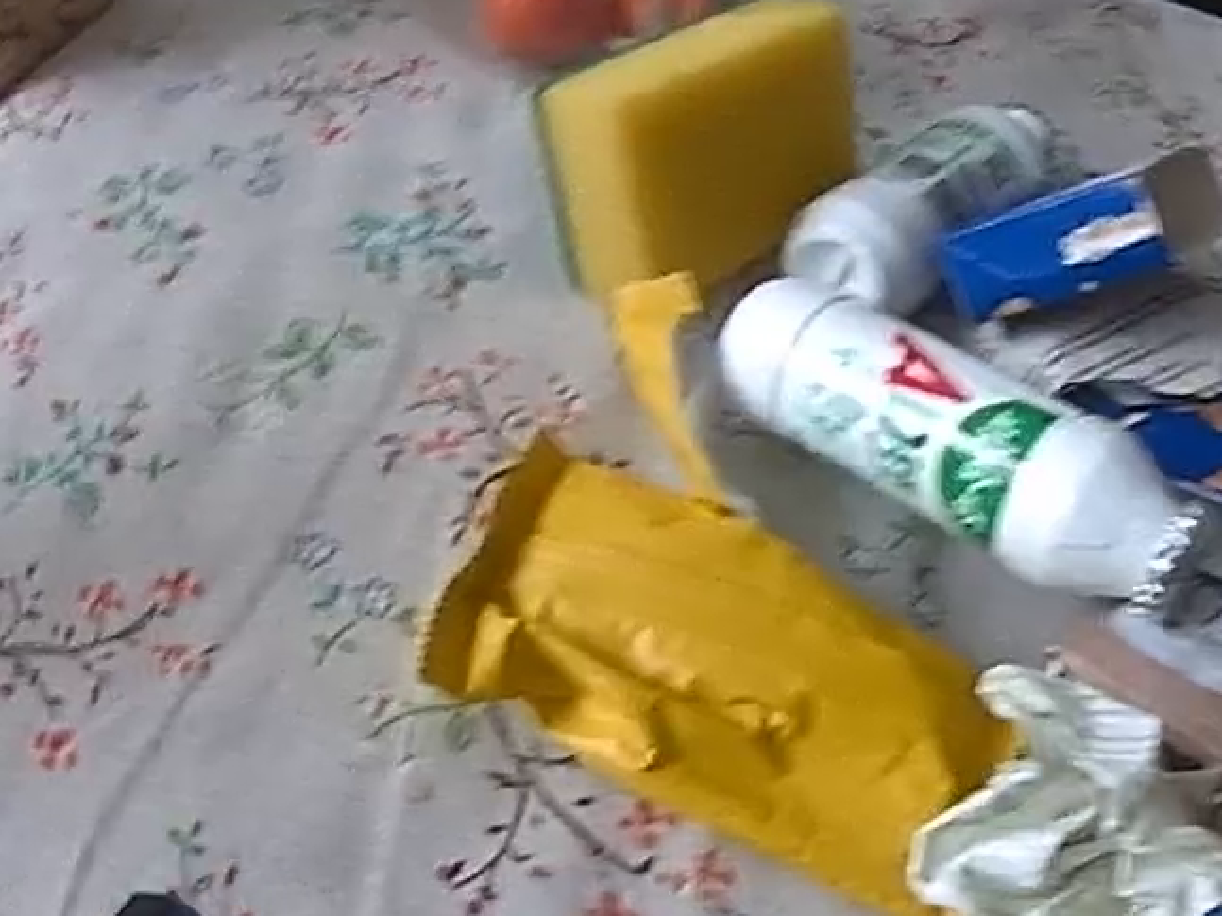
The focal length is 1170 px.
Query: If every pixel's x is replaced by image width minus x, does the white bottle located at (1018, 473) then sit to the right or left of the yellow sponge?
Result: left
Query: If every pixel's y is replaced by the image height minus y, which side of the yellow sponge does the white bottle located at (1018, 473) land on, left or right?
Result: right
